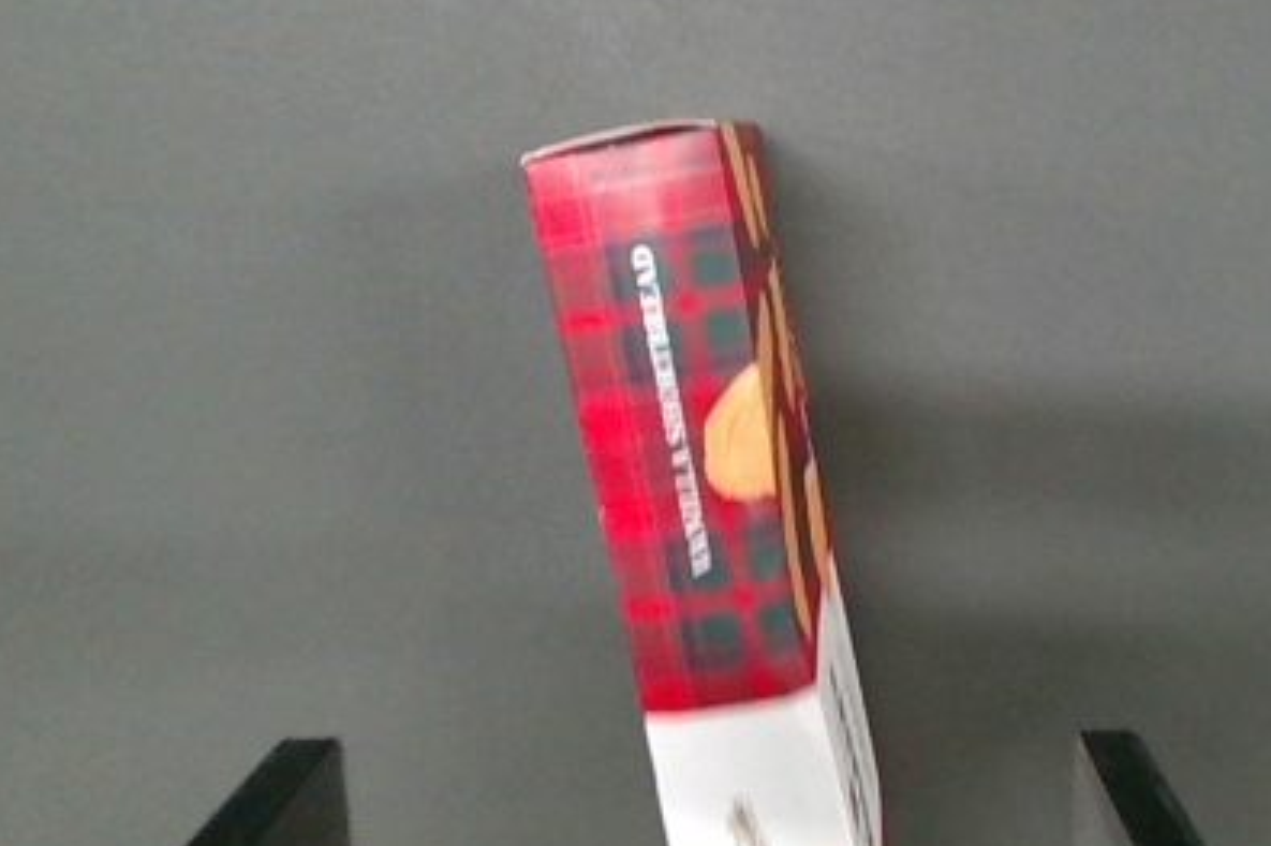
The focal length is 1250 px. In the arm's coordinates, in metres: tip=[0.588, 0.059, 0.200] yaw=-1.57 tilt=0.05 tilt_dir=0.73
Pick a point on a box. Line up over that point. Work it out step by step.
Box: at (712, 612)
Where the gripper would land: (750, 527)
Error right in the picture ≈ -0.008 m
Error up in the picture ≈ -0.019 m
Picture right, in the arm's axes = (cos(yaw), sin(yaw)) = (cos(-1.57), sin(-1.57)) = (0.001, -1.000)
Picture up, in the arm's axes = (-sin(yaw), cos(yaw)) = (1.000, 0.001)
Move = error right · picture right + error up · picture up = -0.008 · (0.001, -1.000) + (-0.019) · (1.000, 0.001) = (-0.019, 0.008) m
New position = tip + move = (0.588, 0.059) + (-0.019, 0.008) = (0.569, 0.067) m
Distance to move = √((-0.019)² + 0.008²) = 0.021 m
Lined up to begin with (within 0.02 m)? 0.021 ≥ 0.02, so no
